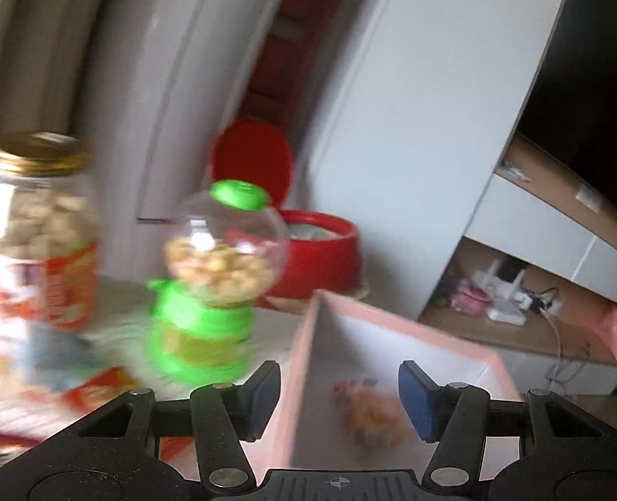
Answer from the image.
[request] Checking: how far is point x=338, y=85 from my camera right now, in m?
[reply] 0.771 m
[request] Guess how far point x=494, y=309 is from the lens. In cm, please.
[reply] 130.0 cm
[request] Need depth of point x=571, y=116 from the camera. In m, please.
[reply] 0.930 m
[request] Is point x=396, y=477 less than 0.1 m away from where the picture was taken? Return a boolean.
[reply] True
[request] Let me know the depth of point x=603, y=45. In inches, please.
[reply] 32.3 in
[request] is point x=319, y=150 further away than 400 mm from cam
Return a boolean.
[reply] True
